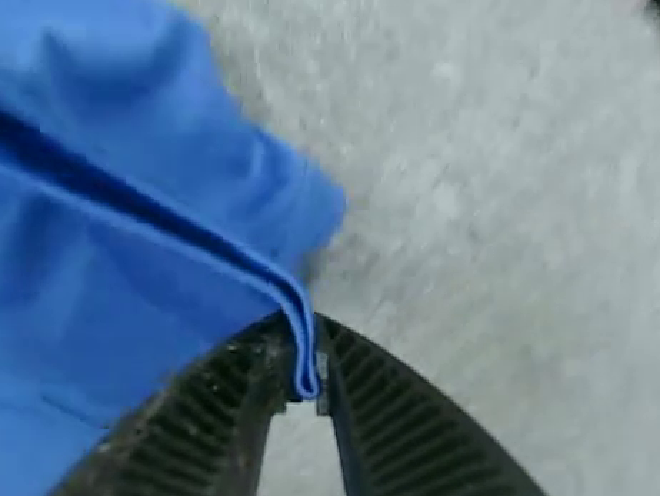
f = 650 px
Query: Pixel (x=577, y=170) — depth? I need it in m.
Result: 0.355 metres
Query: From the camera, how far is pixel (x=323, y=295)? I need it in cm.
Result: 30.7 centimetres
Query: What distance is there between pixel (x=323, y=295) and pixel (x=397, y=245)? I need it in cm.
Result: 4.5 centimetres
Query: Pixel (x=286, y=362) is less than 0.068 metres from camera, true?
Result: no
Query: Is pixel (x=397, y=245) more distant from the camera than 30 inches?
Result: no
